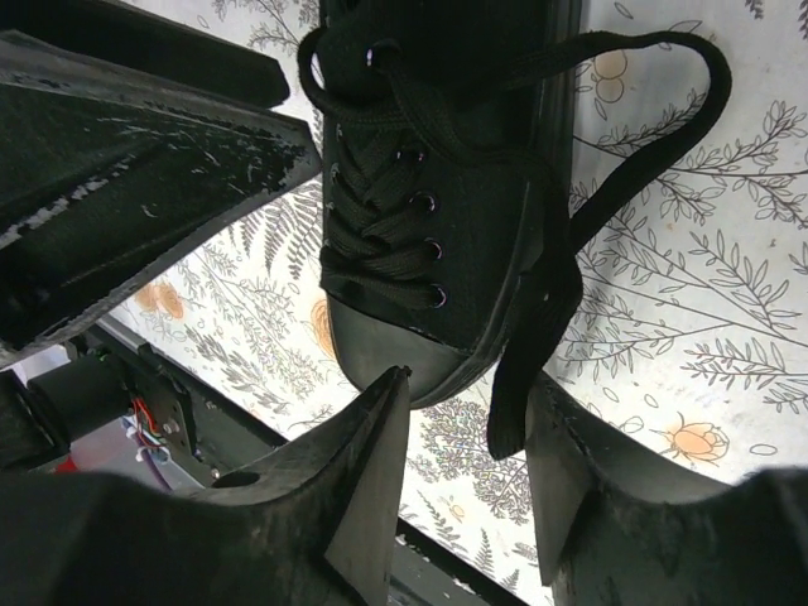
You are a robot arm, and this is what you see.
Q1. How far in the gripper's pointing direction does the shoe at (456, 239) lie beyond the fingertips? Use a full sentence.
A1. Along the tool axis, the shoe at (456, 239) sits beyond the tool tip by 1.8 in.

